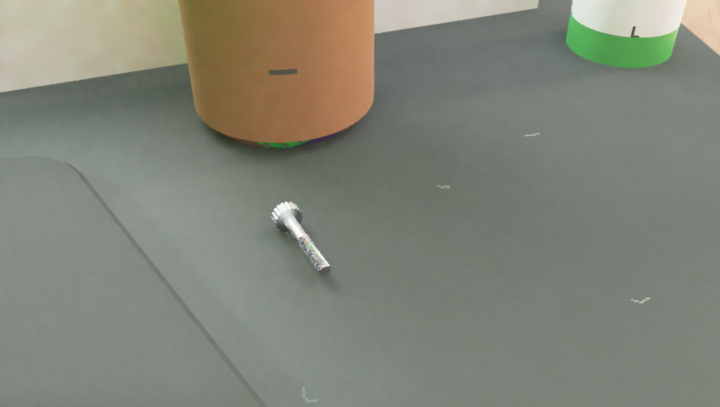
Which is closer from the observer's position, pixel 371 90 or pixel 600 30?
pixel 371 90

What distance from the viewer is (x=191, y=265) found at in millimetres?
225

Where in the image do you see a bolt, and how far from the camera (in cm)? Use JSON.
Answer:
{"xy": [290, 223], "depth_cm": 23.1}

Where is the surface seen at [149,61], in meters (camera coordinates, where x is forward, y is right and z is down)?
(0.331, -0.097, -0.065)

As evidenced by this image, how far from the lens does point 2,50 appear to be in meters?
0.306

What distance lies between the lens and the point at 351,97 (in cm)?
27.4

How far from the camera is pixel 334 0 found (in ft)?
0.805

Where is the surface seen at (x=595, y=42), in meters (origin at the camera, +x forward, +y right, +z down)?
(0.332, 0.109, -0.074)

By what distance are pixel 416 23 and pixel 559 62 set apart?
76mm

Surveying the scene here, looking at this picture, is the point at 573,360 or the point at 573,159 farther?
the point at 573,159

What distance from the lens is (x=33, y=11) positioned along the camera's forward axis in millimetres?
301

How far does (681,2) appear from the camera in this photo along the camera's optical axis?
32.0 cm

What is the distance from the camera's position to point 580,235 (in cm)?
23.6

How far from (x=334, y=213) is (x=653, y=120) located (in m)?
0.142

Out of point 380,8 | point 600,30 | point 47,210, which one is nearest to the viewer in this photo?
point 47,210

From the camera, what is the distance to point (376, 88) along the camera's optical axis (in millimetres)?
317

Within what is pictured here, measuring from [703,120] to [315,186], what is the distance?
16.2 centimetres

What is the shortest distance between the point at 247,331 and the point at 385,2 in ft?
0.685
